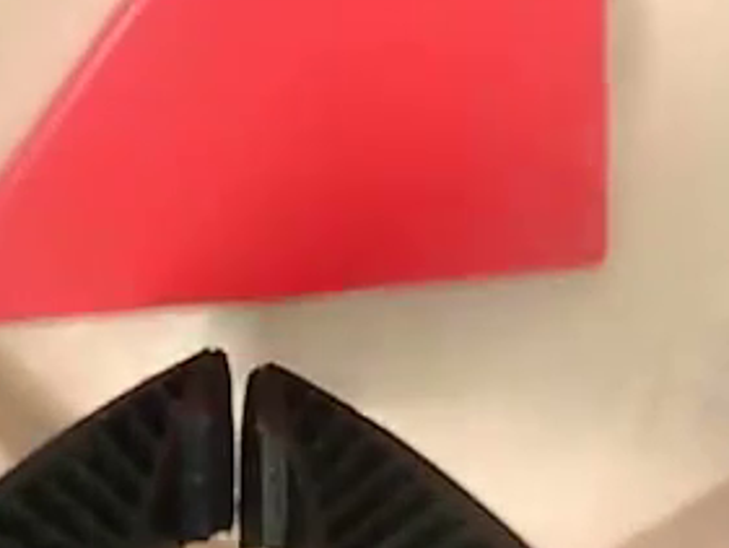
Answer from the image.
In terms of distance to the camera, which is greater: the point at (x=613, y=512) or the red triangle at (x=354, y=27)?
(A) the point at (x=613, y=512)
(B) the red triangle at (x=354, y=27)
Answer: (A)
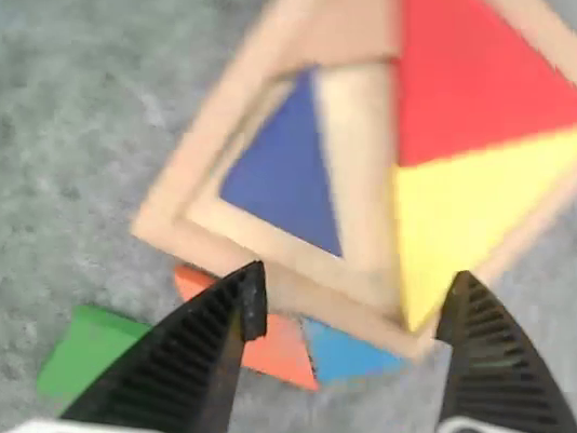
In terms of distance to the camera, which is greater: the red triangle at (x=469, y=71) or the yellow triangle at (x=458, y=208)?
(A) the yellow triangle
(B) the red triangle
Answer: (A)
